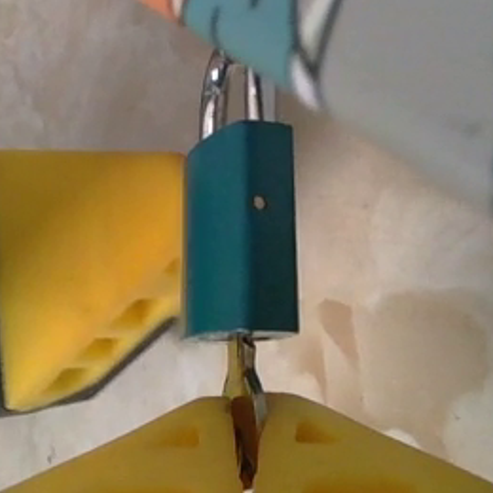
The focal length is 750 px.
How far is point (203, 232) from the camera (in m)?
0.09
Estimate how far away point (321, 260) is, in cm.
14.7
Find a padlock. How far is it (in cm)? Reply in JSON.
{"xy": [239, 260], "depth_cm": 8.5}
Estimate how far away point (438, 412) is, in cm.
11.7
